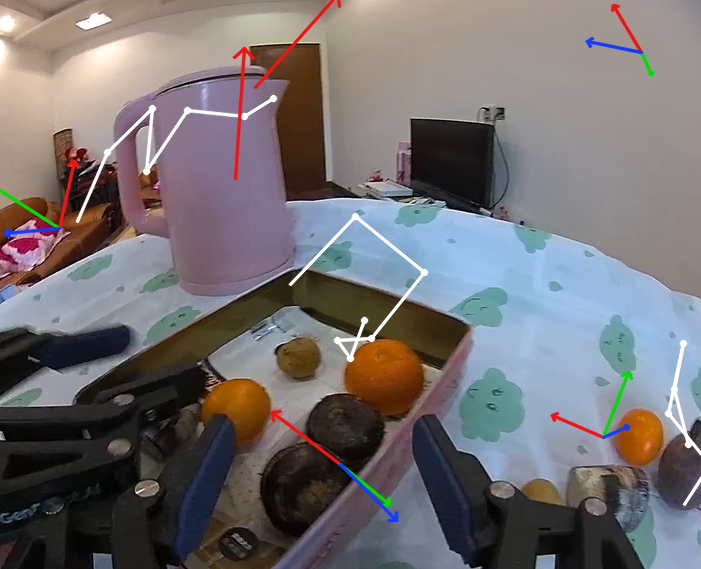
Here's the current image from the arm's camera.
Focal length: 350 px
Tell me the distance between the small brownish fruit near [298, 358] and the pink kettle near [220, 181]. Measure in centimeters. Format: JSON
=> {"estimate_cm": 18.8}
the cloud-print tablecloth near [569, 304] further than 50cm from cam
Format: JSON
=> {"estimate": false}
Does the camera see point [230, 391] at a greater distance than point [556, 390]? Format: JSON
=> {"estimate": false}
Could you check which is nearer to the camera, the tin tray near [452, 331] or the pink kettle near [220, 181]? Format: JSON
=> {"estimate": "tin tray"}
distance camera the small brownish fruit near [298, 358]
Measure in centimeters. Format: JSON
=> {"estimate_cm": 21.3}
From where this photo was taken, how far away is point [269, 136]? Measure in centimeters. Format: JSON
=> {"estimate_cm": 31.4}
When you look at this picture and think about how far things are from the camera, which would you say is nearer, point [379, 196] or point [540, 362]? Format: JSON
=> {"estimate": "point [540, 362]"}
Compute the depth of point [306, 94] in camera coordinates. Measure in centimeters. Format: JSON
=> {"estimate_cm": 385.5}
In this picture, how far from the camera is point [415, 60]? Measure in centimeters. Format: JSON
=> {"estimate_cm": 208.7}
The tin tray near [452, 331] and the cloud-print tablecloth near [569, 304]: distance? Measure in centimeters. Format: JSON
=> {"estimate_cm": 16.7}
